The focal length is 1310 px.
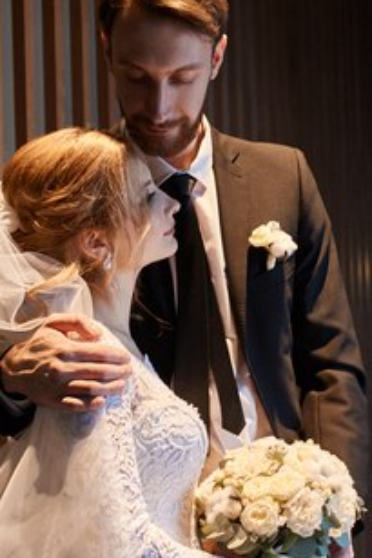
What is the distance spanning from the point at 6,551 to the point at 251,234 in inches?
32.4

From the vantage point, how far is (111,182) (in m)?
2.11

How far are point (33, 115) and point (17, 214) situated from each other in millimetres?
1085

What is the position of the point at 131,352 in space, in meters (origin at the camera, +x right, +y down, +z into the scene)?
(-0.09, 0.12, 2.19)

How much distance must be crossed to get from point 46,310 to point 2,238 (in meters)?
0.13

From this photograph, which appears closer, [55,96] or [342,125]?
[55,96]

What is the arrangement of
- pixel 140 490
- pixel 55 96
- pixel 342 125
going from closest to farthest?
pixel 140 490 → pixel 55 96 → pixel 342 125

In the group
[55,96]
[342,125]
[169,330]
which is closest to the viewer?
[169,330]

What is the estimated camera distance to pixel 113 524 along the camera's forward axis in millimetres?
1885

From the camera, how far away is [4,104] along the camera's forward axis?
10.3 feet

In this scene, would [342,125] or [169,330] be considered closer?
[169,330]

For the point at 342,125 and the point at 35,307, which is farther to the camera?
the point at 342,125

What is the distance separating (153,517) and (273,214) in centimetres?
70

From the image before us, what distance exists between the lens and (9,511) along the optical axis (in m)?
1.95

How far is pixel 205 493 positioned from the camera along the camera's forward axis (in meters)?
2.10

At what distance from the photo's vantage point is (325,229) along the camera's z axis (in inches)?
102

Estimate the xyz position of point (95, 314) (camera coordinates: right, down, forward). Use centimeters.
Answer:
(-15, 6, 217)

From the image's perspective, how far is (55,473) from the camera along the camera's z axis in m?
1.93

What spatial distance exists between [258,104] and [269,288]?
2.48m

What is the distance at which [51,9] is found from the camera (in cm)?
326

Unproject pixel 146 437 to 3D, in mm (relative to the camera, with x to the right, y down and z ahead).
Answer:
(-62, 247, 2028)

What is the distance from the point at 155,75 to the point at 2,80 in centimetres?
86

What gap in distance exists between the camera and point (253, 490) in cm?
203
